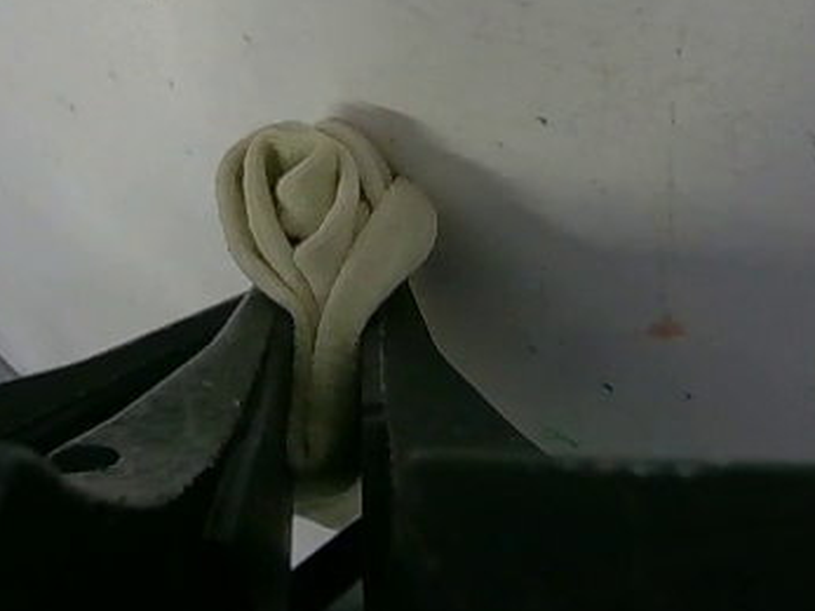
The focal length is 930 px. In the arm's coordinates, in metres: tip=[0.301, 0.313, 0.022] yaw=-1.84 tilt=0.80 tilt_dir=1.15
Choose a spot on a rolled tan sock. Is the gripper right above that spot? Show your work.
Rolled tan sock: at (318, 212)
Spot straight below the gripper: (385, 250)
Error right in the image ≈ 0.002 m
Error up in the image ≈ 0.021 m
Image right, in the arm's axes = (cos(yaw), sin(yaw)) = (cos(-1.84), sin(-1.84)) = (-0.266, -0.964)
Image up, in the arm's axes = (-sin(yaw), cos(yaw)) = (0.964, -0.266)
Move = error right × image right + error up × image up = 0.002 × (-0.266, -0.964) + 0.021 × (0.964, -0.266) = (0.020, -0.008) m
Goal = tip + move = (0.301, 0.313) + (0.020, -0.008) = (0.321, 0.305) m
Distance to move = √(0.020² + (-0.008)²) = 0.022 m
Lined up (within 0.02 m)? 0.022 ≥ 0.02, so no
